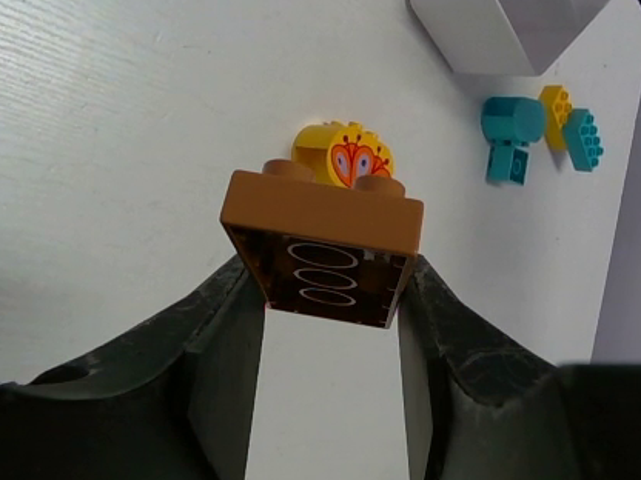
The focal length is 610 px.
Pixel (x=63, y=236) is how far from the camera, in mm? 281 mm
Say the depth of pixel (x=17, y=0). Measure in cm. 24.9 cm
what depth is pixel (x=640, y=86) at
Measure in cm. 80.3 cm
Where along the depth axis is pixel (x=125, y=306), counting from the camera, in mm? 308 mm
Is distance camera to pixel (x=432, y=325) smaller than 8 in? Yes
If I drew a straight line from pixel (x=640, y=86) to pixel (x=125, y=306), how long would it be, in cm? 77.5 cm
